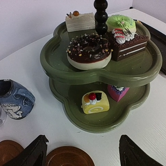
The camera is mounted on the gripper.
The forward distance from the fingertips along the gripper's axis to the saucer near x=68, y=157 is 0.058 metres.
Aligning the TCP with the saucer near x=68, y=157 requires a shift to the left.
